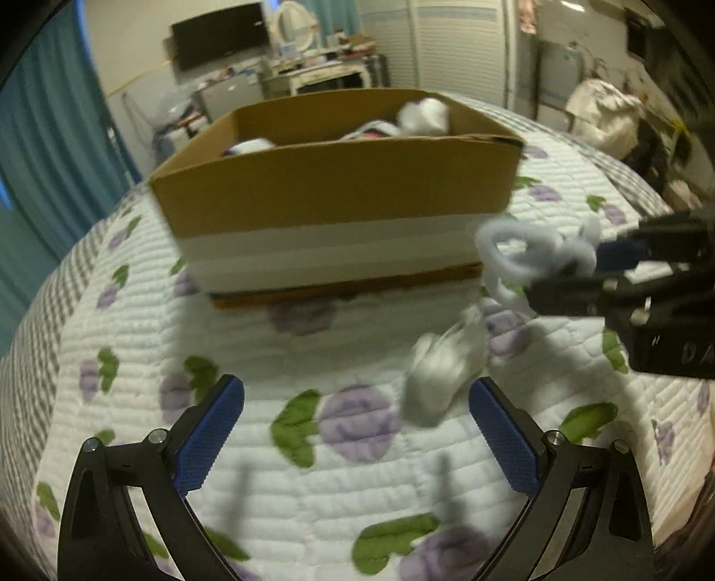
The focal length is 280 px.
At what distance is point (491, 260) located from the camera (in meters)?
0.12

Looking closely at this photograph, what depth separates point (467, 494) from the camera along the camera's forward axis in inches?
4.30

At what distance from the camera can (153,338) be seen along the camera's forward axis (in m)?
0.20

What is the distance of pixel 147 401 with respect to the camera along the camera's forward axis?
16.7 centimetres

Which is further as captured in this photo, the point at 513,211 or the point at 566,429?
the point at 513,211

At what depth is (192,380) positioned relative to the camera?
17.2 cm

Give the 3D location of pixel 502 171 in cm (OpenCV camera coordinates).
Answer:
(8.2, -7.2, 12.6)

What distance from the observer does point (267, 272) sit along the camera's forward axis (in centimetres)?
15.9

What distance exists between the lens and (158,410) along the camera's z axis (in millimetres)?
163

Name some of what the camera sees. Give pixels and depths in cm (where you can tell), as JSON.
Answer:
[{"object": "floral quilt", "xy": [313, 492], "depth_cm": 12.3}, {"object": "white wardrobe", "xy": [447, 45]}, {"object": "small white fluffy ball", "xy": [443, 371], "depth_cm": 12.9}, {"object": "cardboard box", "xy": [340, 188], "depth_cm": 12.3}]

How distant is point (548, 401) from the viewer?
12.7 centimetres

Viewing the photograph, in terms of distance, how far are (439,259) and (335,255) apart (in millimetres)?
67

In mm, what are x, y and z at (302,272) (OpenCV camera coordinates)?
(-31, -17, 162)

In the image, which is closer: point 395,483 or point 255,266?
point 395,483

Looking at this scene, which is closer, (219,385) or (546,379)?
(219,385)

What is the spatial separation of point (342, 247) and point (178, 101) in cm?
187.1

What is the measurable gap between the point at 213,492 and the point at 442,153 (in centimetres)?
22.9

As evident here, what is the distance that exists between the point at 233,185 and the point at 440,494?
187 mm
